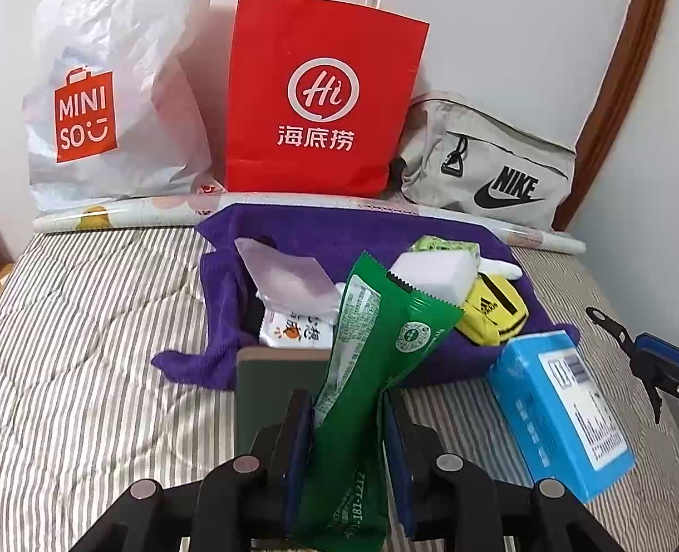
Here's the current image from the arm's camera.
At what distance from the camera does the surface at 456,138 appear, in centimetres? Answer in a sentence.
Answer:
Looking through the camera, the surface at 456,138 is about 44.7 centimetres away.
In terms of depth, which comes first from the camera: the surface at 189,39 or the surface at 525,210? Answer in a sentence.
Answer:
Of the two, the surface at 189,39 and the surface at 525,210, the one nearest the camera is the surface at 189,39.
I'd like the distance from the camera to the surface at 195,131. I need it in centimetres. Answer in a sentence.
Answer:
The distance from the camera to the surface at 195,131 comes out to 37.0 centimetres.
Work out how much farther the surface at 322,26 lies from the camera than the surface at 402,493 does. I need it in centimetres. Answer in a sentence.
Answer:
The depth offset of the surface at 322,26 relative to the surface at 402,493 is 24.5 centimetres.
